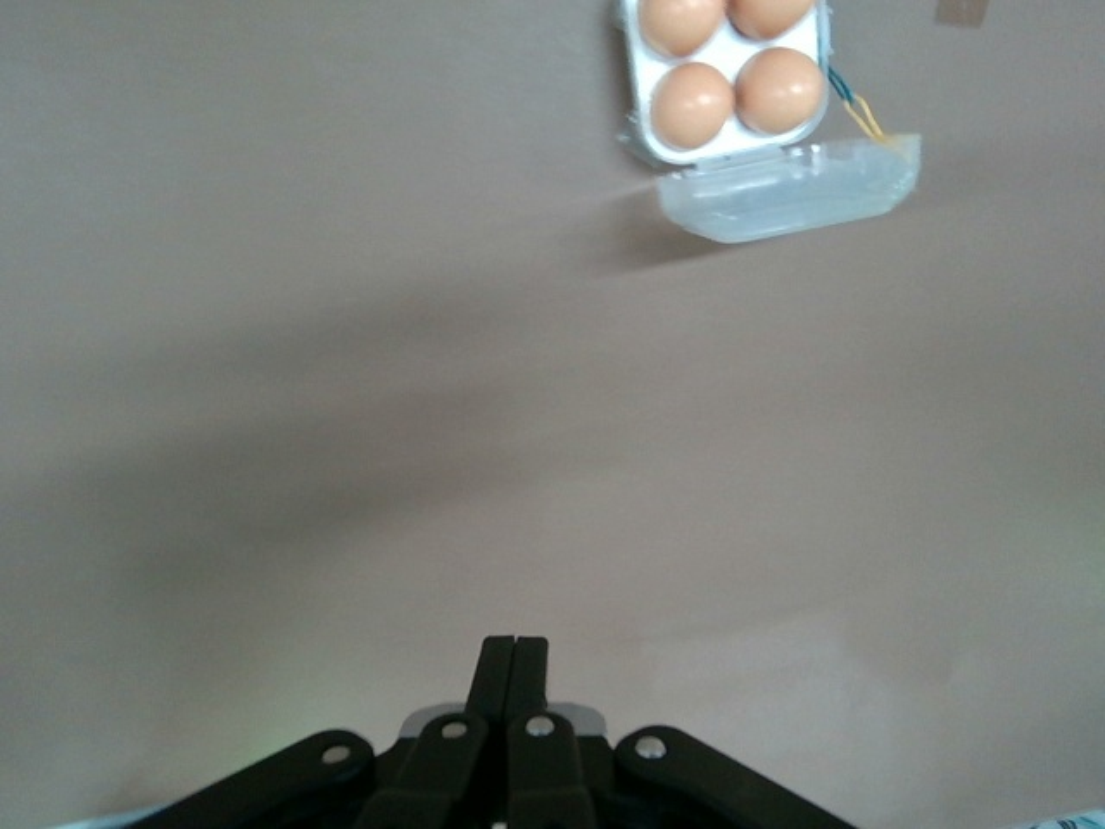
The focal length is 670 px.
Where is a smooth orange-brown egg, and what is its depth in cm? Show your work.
Pixel: (693, 99)
Edge pixels: (663, 79), (717, 132)
Span in the image = √((717 - 663)² + (132 - 79)²) = 76 px
Actual span ≈ 3.8 cm
Depth = focal length × actual span / span in the image = 670 × 3.8 / 76 = 33.5 cm
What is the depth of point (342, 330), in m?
0.404
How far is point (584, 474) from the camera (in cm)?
45.8
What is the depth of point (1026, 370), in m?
0.458
